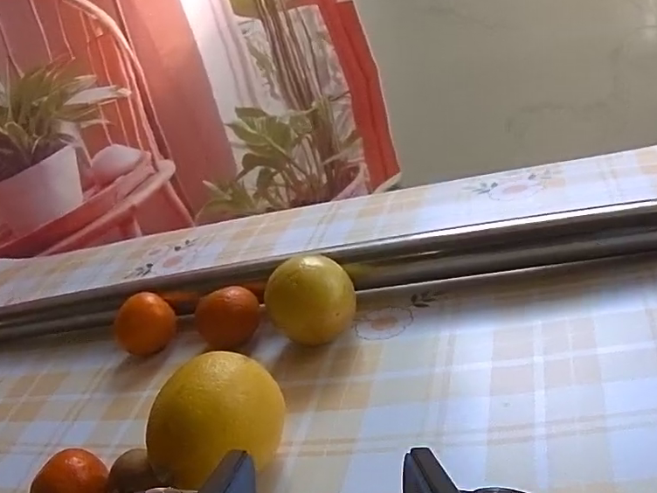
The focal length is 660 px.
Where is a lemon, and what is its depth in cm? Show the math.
Location: (309, 299)
Edge pixels: (282, 263), (338, 335)
Size in pixels = sqrt((338 - 282)^2 + (335 - 263)^2) = 91 px
Actual size ≈ 4.7 cm
Depth = focal length * actual size / size in pixels = 660 * 4.7 / 91 = 34.1 cm
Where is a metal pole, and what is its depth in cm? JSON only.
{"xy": [532, 232], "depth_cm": 32.9}
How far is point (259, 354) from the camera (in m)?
0.356
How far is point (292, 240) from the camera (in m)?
0.475
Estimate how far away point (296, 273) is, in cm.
32.9
